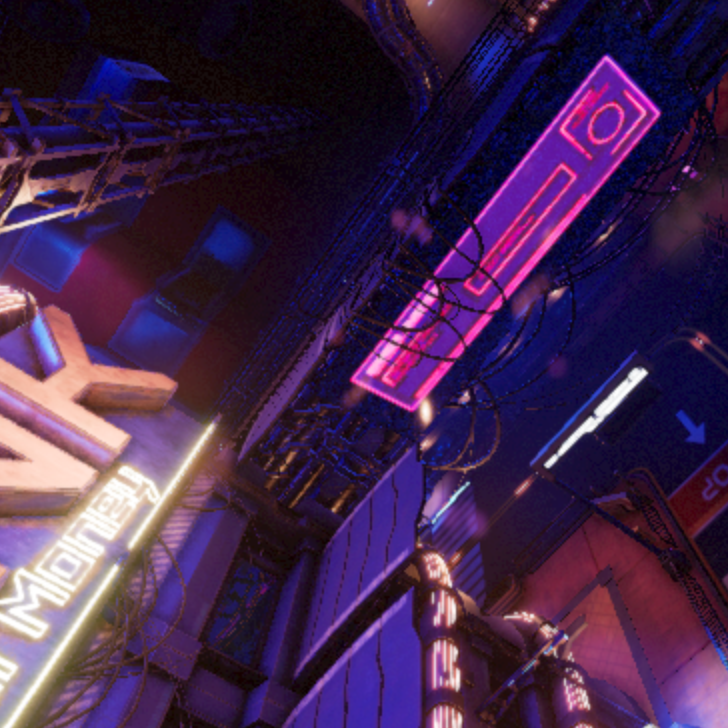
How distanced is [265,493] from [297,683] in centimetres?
522

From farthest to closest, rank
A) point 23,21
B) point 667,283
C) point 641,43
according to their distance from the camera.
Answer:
point 23,21 → point 667,283 → point 641,43

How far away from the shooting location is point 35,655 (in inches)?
388

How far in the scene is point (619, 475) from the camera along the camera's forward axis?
2775cm

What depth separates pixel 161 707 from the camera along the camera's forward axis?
11.5 meters

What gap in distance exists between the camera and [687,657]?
20.3 m

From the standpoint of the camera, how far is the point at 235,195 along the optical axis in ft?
179

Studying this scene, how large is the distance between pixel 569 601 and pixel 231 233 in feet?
135

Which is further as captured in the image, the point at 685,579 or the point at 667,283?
the point at 667,283

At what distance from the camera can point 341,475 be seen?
77.4ft

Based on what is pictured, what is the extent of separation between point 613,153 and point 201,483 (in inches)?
576

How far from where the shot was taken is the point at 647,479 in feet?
89.5

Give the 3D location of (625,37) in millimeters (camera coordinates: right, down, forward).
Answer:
(7109, -8856, 16422)

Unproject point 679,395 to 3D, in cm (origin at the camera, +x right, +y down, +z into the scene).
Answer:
(1510, 146, 2904)

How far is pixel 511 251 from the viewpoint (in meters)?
19.3

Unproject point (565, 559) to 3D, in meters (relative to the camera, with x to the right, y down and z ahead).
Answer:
(9.54, 9.09, 29.27)

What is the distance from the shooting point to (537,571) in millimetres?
30738

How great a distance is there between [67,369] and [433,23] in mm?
41759

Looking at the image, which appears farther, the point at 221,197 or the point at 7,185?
the point at 221,197

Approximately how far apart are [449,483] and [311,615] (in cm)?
3381

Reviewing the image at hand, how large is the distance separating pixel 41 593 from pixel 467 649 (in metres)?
11.3

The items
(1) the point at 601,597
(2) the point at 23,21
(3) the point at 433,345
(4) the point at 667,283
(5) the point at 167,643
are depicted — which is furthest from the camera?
(2) the point at 23,21
